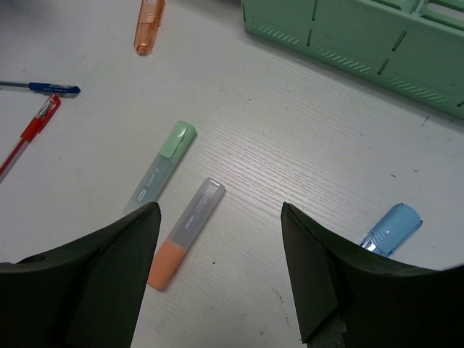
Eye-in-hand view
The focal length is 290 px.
Trimming the picture strip by strip from its top, does the orange highlighter near x=170, y=255 survive longer than the green highlighter near x=183, y=134? Answer: Yes
Which answer, left or right, is the true side of the gripper where the orange highlighter near x=170, y=255 sits in the camera view? Answer: Left
